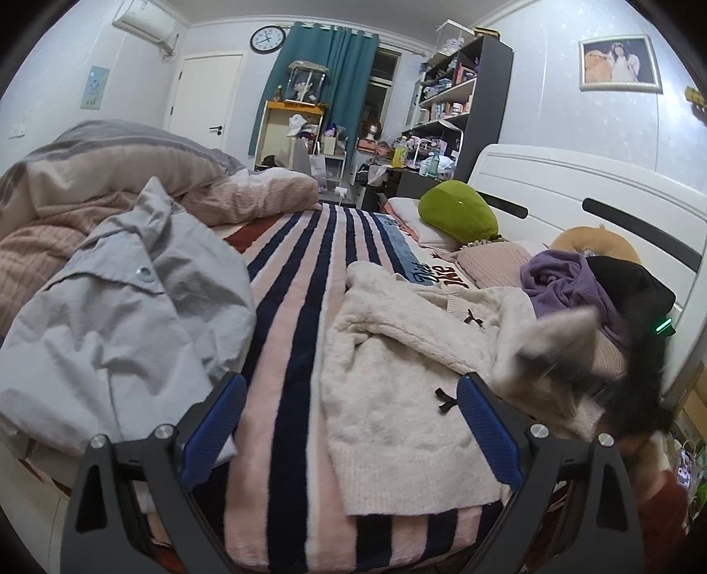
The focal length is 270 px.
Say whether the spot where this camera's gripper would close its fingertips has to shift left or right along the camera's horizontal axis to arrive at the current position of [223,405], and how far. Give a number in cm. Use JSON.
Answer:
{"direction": "left", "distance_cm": 4.8}

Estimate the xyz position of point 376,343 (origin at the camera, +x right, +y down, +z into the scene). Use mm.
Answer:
(32, 60, 354)

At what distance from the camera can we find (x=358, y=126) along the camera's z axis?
8.578 ft

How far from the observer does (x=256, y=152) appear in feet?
8.269

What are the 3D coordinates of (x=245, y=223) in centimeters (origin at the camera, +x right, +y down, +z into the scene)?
(-33.8, -23.7, 78.7)

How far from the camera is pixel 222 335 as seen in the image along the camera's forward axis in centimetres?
24.3

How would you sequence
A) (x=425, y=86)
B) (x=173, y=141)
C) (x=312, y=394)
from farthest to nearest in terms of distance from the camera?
(x=425, y=86) → (x=173, y=141) → (x=312, y=394)

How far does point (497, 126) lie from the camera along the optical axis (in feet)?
4.431

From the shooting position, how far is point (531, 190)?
0.968 metres

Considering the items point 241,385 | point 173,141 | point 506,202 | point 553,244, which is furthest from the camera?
point 506,202

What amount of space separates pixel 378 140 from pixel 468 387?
331.1 centimetres

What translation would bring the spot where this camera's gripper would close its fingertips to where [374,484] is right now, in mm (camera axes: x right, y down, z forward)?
(18, 117, 51)

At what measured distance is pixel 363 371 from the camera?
0.296m

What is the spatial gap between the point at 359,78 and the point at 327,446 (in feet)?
10.918

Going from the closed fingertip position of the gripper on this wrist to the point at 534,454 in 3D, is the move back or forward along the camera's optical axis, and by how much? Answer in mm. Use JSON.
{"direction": "back", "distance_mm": 73}

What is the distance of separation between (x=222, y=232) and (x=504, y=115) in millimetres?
1857

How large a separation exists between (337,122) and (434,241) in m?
2.330

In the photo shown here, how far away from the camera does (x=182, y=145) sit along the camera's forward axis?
0.444 metres

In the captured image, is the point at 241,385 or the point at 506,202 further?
the point at 506,202

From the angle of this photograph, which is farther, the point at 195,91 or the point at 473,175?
the point at 195,91

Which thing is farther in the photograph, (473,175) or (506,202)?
(473,175)

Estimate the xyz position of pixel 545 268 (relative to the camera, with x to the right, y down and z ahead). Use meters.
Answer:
(0.463, -0.072, 0.528)

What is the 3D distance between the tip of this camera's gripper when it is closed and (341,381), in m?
0.151

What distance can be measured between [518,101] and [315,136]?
79.87 inches

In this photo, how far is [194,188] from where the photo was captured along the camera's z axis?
57.9 centimetres

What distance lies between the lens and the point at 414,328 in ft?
1.140

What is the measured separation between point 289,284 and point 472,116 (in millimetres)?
1657
